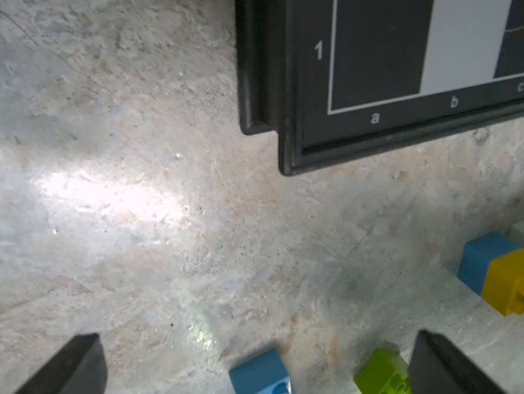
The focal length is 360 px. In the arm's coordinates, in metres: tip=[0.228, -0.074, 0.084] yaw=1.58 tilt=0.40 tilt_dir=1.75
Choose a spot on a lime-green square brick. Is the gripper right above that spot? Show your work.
Lime-green square brick: pixel (382, 380)
Going straight down, the gripper lands at: (187, 199)
Error right in the picture ≈ 0.124 m
Error up in the picture ≈ -0.162 m
Picture right, in the arm's axes = (cos(yaw), sin(yaw)) = (cos(1.58), sin(1.58)) = (-0.009, 1.000)
Picture up, in the arm's axes = (-sin(yaw), cos(yaw)) = (-1.000, -0.009)
Move = error right × picture right + error up × picture up = 0.124 × (-0.009, 1.000) + (-0.162) × (-1.000, -0.009) = (0.161, 0.125) m
Goal = tip + move = (0.228, -0.074) + (0.161, 0.125) = (0.389, 0.051) m
Distance to move = √(0.161² + 0.125²) = 0.204 m
Lined up (within 0.02 m)? 0.204 ≥ 0.02, so no
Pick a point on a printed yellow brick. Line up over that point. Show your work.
Printed yellow brick: pixel (511, 270)
Going straight down, the gripper lands at: (187, 199)
Error right in the picture ≈ 0.207 m
Error up in the picture ≈ -0.086 m
Picture right, in the arm's axes = (cos(yaw), sin(yaw)) = (cos(1.58), sin(1.58)) = (-0.009, 1.000)
Picture up, in the arm's axes = (-sin(yaw), cos(yaw)) = (-1.000, -0.009)
Move = error right × picture right + error up × picture up = 0.207 × (-0.009, 1.000) + (-0.086) × (-1.000, -0.009) = (0.084, 0.208) m
Goal = tip + move = (0.228, -0.074) + (0.084, 0.208) = (0.312, 0.134) m
Distance to move = √(0.084² + 0.208²) = 0.224 m
Lined up to begin with (within 0.02 m)? 0.224 ≥ 0.02, so no
